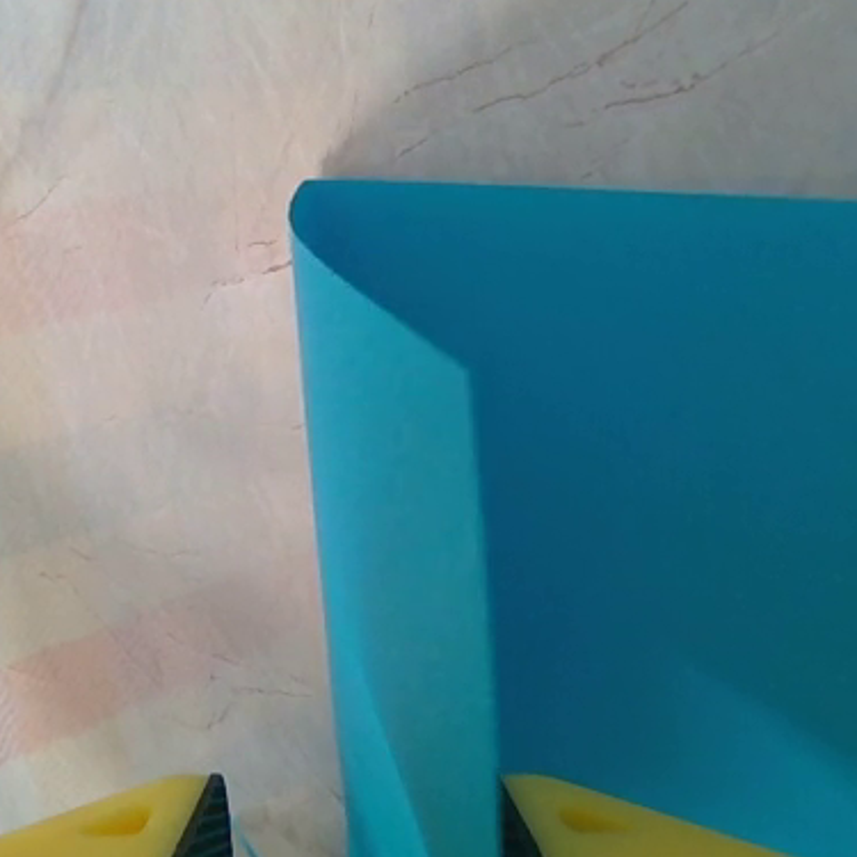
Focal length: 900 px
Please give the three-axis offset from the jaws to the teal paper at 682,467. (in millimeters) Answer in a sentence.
The hand-frame displacement from the fingertips to the teal paper at 682,467 is 36 mm to the right, 31 mm up and 20 mm forward.

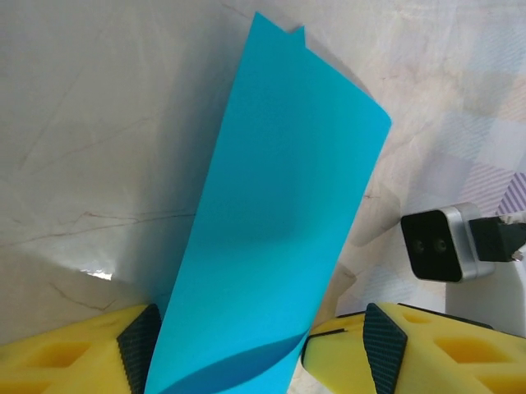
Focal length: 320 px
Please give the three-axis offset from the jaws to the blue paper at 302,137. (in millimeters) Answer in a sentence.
The hand-frame displacement from the fingertips to the blue paper is 13 mm to the right, 45 mm up and 30 mm forward.

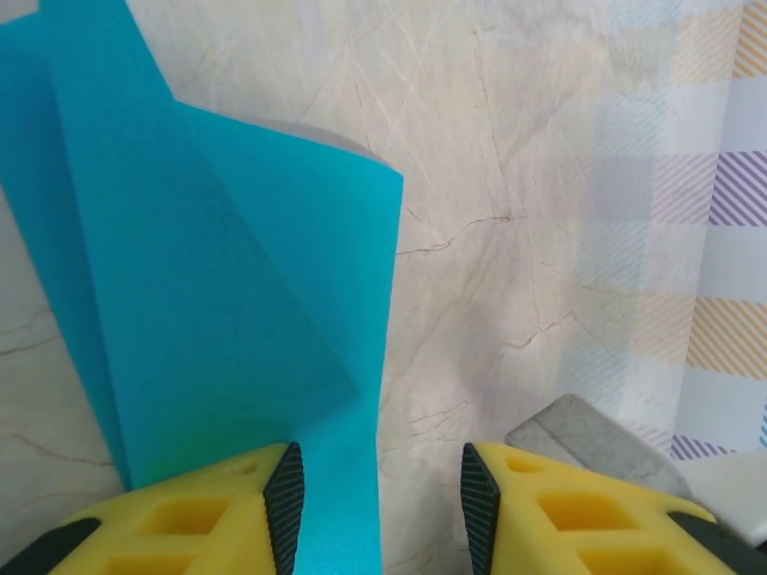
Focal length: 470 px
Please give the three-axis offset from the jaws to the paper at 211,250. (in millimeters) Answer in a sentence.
The hand-frame displacement from the fingertips to the paper at 211,250 is 27 mm to the left, 45 mm up and 3 mm forward.

